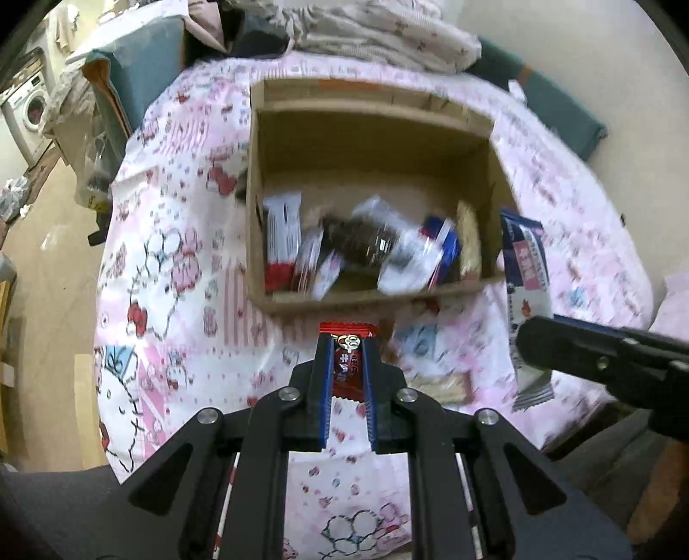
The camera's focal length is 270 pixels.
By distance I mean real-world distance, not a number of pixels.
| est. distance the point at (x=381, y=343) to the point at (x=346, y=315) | 0.045 metres |
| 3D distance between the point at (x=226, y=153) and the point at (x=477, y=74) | 1.226 metres |
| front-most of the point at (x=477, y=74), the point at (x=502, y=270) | the point at (x=502, y=270) |
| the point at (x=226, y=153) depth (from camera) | 0.344 metres |
